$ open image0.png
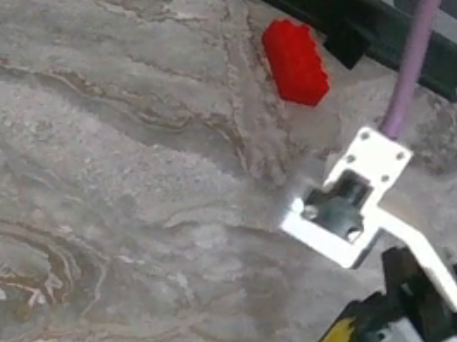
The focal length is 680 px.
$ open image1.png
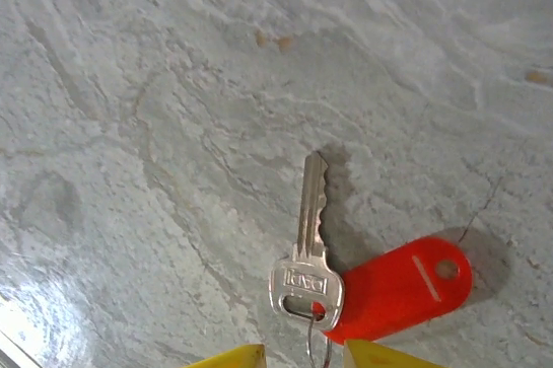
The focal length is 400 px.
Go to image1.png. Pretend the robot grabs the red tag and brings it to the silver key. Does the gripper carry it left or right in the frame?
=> left
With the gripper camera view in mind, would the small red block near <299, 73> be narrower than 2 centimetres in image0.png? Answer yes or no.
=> no
